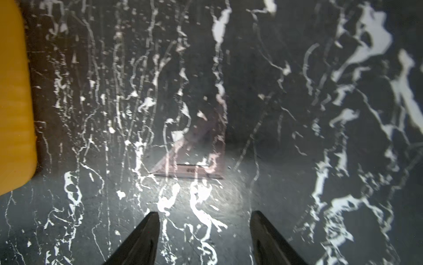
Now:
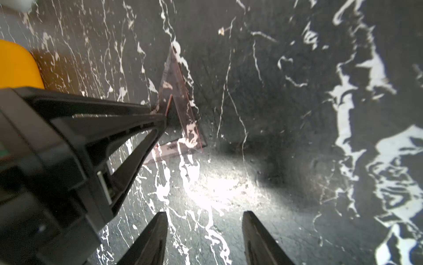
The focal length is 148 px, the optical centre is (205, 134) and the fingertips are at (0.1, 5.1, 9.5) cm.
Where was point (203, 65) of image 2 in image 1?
[240, 113]
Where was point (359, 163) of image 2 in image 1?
[321, 210]
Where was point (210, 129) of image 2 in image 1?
[230, 163]
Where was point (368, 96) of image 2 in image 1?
[334, 172]
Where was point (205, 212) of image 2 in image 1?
[204, 227]
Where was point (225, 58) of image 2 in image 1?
[258, 116]
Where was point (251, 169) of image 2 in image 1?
[254, 200]
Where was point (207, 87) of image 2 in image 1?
[237, 130]
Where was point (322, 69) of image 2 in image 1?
[316, 148]
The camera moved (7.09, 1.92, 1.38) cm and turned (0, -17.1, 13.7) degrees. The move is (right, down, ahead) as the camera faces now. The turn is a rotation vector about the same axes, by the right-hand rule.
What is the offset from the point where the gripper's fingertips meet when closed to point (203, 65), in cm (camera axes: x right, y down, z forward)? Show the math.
Match in image 1: (240, 113)
Lens distortion: small
Without the rotation = (240, 113) rotated by (0, 17.1, -13.7) degrees = (284, 96)
Parallax in x = 284 - 203 = 81 px
Pixels from centre = 284 - 205 = 79 px
Depth = (focal length * move right - pixels from centre * move ahead) / parallax = (148 * 7.09 - 79 * 1.38) / 81 = (1049.32 - 109.02) / 81 = 940.3 / 81 = 11.6 cm
Right of the camera ≈ -0.1 cm
Down from the camera ≈ -5.0 cm
Offset = (right, down, depth) - fingertips = (-0.1, -5.0, 11.6) - (0.1, 5.1, 9.5) = (-0.2, -10.1, 2.1) cm
Would closing now pinch that exact spot? no
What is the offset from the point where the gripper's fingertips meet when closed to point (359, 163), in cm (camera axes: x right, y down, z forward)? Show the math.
Match in image 1: (321, 210)
Lens distortion: small
Without the rotation = (321, 210) rotated by (0, 17.1, -13.7) degrees = (442, 193)
Parallax in x = 442 - 359 = 83 px
Pixels from centre = 442 - 205 = 237 px
Depth = (focal length * move right - pixels from centre * move ahead) / parallax = (148 * 7.09 - 237 * 1.38) / 83 = (1049.32 - 327.06) / 83 = 722.26 / 83 = 8.7 cm
Right of the camera = (x - centre x) * depth / focal length = (359 - 205) * 8.7 / 148 = 9.1 cm
Down from the camera = (y - centre y) * depth / focal length = (163 - 134) * 8.7 / 148 = 1.7 cm
Offset = (right, down, depth) - fingertips = (9.1, 1.7, 8.7) - (0.1, 5.1, 9.5) = (9.0, -3.4, -0.8) cm
Would closing now pinch that exact spot? no
